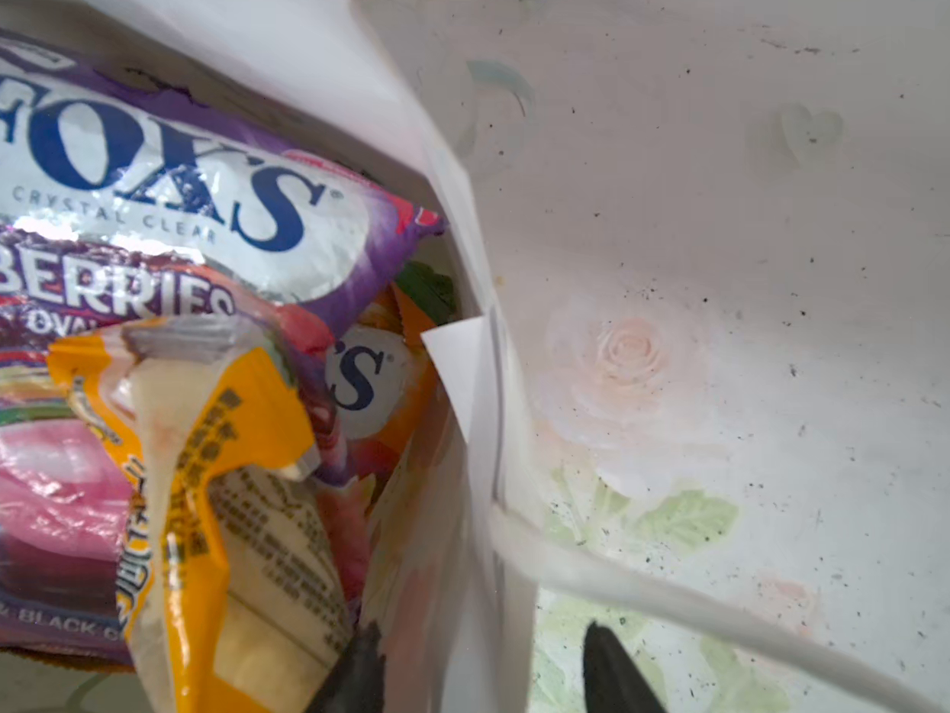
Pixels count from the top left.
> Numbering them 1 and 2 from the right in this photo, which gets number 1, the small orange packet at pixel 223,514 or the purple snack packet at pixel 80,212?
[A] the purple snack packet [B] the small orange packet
[B]
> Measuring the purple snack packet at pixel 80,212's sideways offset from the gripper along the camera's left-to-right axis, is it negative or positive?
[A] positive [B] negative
[B]
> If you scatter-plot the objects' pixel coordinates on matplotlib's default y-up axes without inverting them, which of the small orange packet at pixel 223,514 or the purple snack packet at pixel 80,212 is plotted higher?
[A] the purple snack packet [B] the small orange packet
[B]
